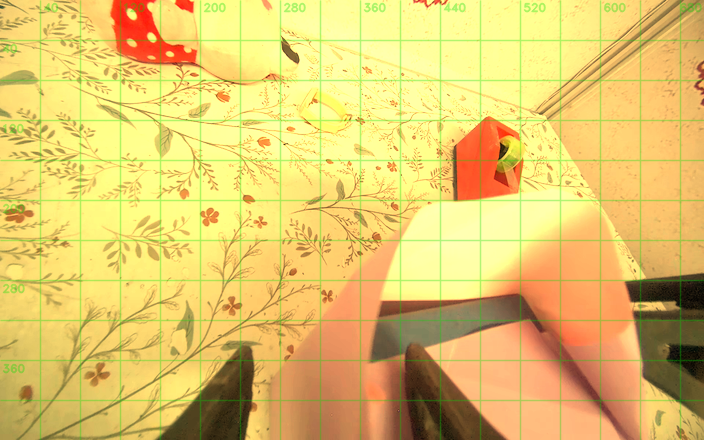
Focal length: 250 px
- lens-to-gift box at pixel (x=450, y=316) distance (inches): 5
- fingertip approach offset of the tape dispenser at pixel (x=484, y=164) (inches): 10
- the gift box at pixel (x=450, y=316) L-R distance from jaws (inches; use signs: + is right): 2
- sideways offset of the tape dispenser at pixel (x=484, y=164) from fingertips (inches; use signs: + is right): 8
